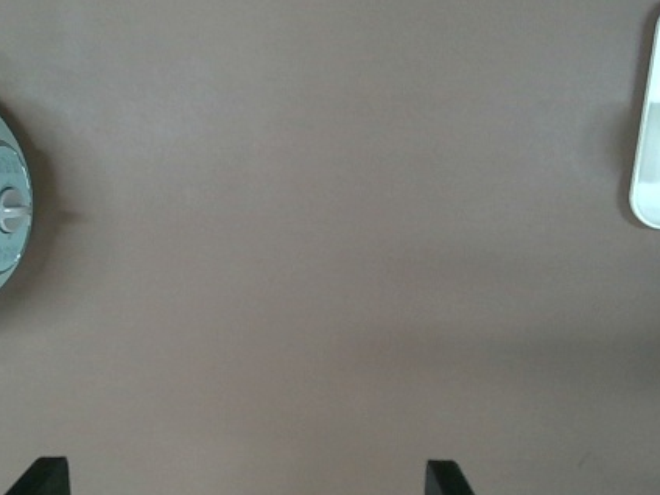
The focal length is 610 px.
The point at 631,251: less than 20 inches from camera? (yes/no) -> no
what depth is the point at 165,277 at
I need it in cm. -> 61.1 centimeters
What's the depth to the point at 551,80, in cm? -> 60.1 centimeters
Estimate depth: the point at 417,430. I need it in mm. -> 639 millimeters
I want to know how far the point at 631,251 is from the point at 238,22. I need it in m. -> 0.449 meters
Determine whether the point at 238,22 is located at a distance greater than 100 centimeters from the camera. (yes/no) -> no
